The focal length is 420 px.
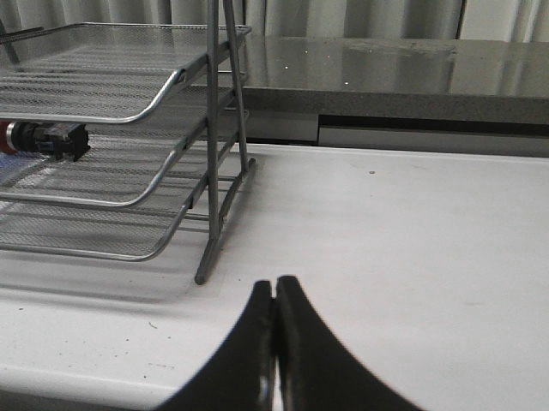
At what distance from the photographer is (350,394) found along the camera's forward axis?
0.063 metres

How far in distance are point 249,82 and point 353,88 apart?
16.8 cm

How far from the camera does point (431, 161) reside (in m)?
0.637

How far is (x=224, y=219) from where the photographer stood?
46.6 cm

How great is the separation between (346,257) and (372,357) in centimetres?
12.4

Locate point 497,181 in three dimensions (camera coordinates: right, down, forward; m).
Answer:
(0.309, -0.020, 0.582)

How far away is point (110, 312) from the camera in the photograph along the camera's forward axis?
0.360 meters

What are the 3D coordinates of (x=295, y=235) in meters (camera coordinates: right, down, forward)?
(0.026, 0.044, 0.466)

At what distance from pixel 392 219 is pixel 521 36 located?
94.0 centimetres

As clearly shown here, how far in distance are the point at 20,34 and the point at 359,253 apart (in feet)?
1.561

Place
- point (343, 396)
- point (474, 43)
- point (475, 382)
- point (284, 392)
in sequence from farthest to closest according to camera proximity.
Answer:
point (474, 43) > point (475, 382) > point (284, 392) > point (343, 396)

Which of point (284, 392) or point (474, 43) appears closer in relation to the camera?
point (284, 392)

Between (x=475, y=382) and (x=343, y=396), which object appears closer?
(x=343, y=396)

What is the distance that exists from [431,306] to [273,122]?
1.319 feet

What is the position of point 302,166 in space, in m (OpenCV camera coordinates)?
(0.045, -0.043, 0.621)

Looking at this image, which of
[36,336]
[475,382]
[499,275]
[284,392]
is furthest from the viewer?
[499,275]

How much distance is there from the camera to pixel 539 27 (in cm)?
111.1

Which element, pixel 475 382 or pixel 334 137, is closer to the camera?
pixel 475 382

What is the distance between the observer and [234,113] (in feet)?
1.784

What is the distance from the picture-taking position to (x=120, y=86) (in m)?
0.403

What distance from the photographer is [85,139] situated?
0.412 metres

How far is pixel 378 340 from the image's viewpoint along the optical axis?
336 mm

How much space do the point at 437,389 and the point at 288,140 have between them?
46.6 cm
